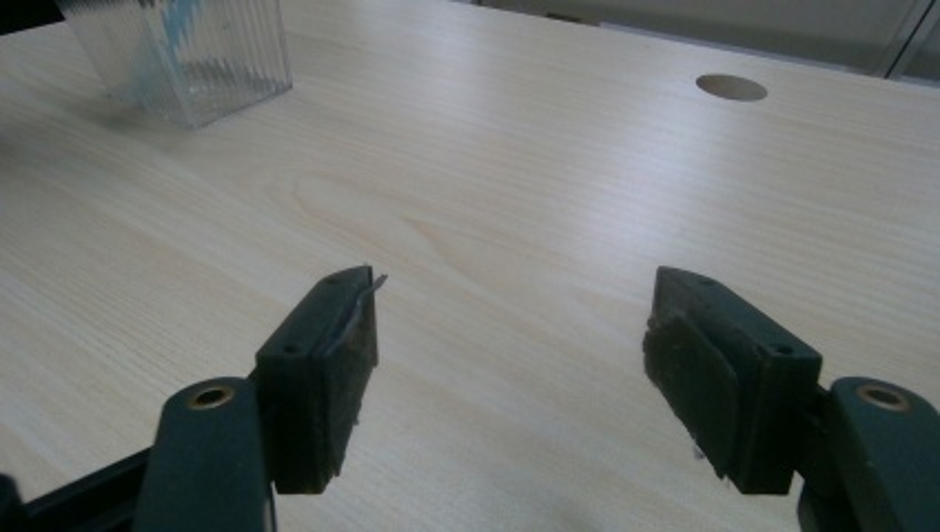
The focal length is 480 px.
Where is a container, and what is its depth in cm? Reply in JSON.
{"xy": [182, 56], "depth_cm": 26.4}
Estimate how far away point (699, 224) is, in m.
0.230
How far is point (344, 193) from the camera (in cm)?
24.4
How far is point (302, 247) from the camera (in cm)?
21.4
